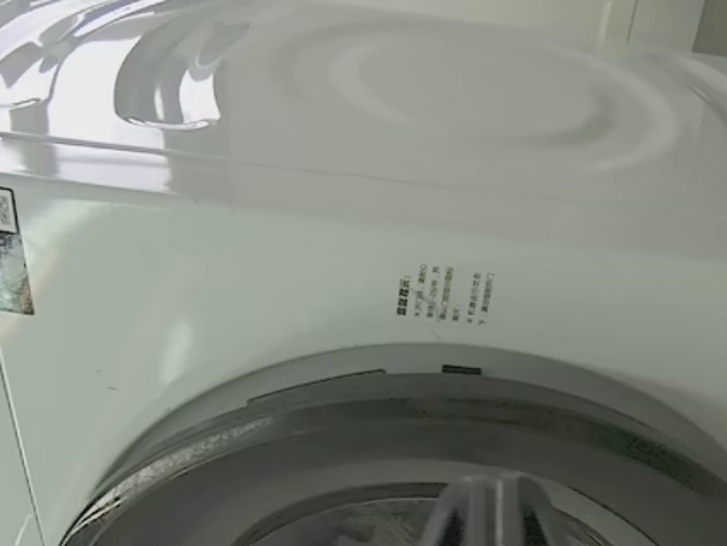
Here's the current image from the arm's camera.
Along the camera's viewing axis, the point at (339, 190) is 414 millimetres out.
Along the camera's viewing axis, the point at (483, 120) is 520 millimetres out.
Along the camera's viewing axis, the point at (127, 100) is 506 millimetres out.
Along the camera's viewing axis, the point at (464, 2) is 1166 millimetres out.
